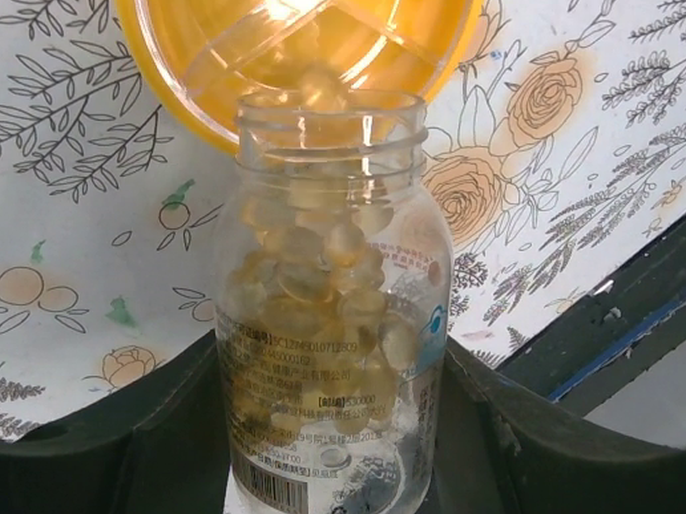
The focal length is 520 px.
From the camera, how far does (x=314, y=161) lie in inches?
3.49

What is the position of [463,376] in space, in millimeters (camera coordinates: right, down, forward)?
(24, 24, 103)

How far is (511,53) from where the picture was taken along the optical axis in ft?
0.475

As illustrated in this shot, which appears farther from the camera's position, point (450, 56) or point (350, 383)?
point (450, 56)

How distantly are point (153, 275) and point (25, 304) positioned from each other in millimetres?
33

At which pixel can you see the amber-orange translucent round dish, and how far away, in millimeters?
[368,24], 117 millimeters

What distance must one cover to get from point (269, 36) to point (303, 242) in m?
0.049

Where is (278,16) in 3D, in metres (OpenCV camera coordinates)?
(-0.014, -0.050, 0.110)

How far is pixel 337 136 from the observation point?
8.7 centimetres

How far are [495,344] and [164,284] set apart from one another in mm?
155

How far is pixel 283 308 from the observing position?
0.310 feet

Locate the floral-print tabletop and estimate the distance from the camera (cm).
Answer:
(28, 215), 12.1 cm

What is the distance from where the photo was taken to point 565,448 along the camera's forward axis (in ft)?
0.208

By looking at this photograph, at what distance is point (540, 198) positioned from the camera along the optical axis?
0.614ft

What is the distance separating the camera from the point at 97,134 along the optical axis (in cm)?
11.6

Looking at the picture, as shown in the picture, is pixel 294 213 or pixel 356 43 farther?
pixel 356 43

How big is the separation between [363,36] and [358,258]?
0.055 meters

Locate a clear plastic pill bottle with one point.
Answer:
[327, 336]

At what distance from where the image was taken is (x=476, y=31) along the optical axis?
13.7 cm

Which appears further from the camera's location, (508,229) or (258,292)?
(508,229)
